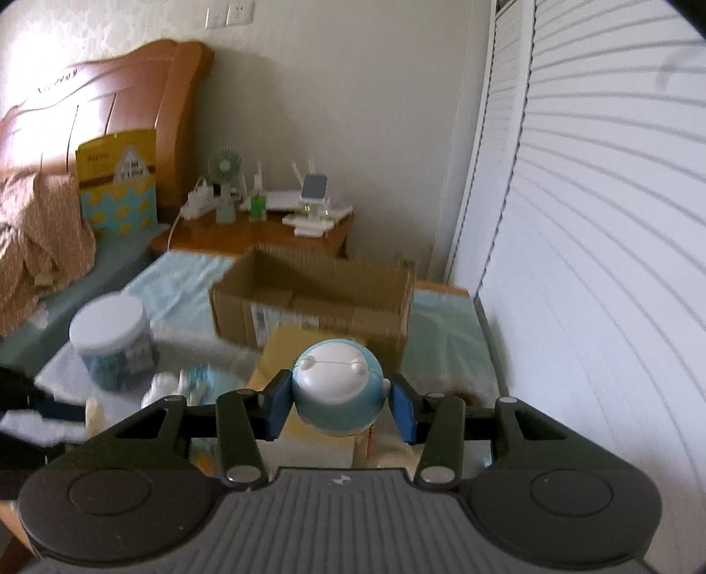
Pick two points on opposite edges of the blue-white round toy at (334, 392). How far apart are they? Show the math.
Real span ≈ 4.0 cm
Endpoints: (315, 428), (361, 345)
Apparent span = sqrt((361 - 315)^2 + (428 - 345)^2) = 95 px
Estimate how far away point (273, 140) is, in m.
0.936
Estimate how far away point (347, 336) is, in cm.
32.2
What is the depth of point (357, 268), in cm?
43.3
